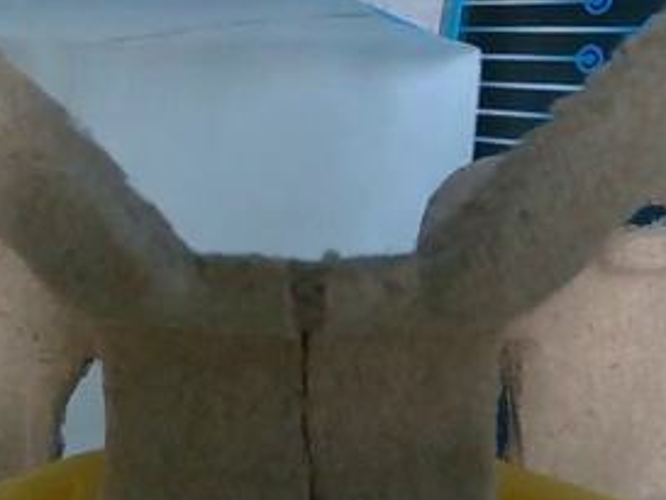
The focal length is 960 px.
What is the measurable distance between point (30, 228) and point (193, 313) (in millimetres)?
12

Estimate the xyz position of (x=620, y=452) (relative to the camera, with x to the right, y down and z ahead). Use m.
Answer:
(0.031, 0.022, 0.109)

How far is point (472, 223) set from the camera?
0.06 meters

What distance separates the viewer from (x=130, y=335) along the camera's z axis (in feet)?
0.21

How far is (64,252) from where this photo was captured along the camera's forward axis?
0.06 metres

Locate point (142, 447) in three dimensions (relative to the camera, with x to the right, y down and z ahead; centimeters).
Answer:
(-1.3, 1.3, 6.5)

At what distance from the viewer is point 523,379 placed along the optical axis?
0.11m

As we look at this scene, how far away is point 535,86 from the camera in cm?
61.0

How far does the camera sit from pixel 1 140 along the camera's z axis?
0.196 ft

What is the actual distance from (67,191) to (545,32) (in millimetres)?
583

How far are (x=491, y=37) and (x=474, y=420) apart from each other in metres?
0.59

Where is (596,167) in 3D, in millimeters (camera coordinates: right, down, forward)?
(17, -5, 63)

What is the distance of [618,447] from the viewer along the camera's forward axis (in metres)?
0.11

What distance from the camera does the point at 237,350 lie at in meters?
0.06

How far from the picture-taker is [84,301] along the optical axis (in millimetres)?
62

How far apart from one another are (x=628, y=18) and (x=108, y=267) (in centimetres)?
56.4

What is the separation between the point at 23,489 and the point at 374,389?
35mm
